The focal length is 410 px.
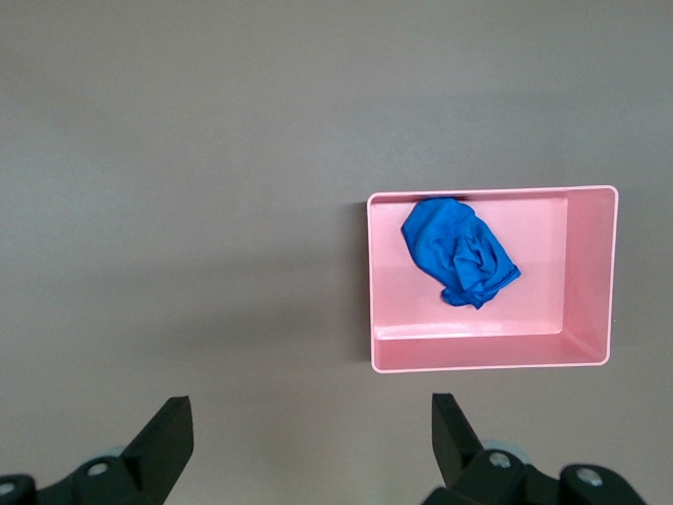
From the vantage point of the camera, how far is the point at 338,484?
0.679 meters

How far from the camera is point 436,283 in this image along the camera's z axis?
630mm

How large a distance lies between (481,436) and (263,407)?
14.16 inches

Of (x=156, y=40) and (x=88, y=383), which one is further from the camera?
(x=88, y=383)

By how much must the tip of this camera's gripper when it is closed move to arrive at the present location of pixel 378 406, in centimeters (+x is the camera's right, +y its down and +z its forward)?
(7.4, 18.7, 49.5)

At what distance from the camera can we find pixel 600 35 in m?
0.575

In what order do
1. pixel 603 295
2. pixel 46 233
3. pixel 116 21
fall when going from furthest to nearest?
pixel 46 233 > pixel 116 21 > pixel 603 295

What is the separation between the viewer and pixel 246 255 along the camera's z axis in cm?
62.6

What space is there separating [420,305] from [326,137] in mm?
294

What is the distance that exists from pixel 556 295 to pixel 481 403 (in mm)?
210

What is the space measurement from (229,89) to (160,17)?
141 millimetres

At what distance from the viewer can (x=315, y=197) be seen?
0.614 m

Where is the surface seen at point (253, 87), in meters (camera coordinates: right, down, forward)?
(-0.124, -0.243, 0.592)

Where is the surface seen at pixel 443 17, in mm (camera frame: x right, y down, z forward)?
(148, -338, 575)

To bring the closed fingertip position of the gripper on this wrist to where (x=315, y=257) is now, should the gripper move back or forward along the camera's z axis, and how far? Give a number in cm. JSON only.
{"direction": "forward", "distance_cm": 46.2}

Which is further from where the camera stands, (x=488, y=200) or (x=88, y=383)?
(x=88, y=383)

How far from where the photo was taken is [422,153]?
0.603 m

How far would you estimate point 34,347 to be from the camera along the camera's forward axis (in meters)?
0.651

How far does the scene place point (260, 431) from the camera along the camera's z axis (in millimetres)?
667

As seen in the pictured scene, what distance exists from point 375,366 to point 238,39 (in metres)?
0.502

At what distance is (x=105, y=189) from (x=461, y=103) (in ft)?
1.798

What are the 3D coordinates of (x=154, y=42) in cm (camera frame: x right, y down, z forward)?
(-26.9, -30.7, 58.5)

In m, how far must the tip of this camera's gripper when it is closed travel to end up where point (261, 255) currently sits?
0.479

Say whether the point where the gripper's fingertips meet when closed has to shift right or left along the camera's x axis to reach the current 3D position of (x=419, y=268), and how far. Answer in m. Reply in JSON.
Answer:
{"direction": "right", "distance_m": 0.133}

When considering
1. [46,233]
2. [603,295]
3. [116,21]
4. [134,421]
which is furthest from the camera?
[134,421]

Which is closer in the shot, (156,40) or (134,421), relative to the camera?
(156,40)

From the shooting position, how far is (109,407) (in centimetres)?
66.4
